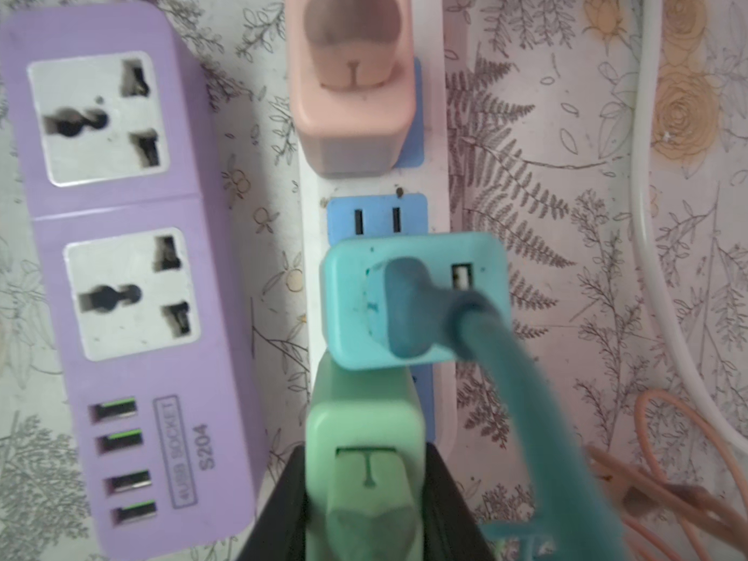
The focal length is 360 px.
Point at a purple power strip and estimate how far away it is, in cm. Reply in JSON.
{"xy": [175, 479], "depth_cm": 11.5}
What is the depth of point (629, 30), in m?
0.16
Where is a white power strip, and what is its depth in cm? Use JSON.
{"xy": [423, 181], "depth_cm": 12.1}
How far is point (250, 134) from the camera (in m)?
0.14
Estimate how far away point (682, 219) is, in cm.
17.1
